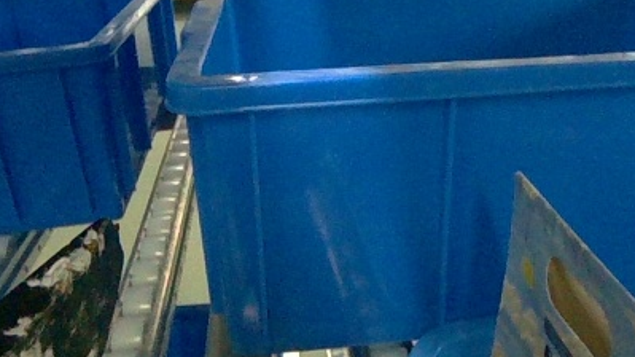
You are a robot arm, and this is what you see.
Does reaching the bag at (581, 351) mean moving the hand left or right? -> right
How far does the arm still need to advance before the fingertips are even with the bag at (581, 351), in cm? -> 6.7 cm
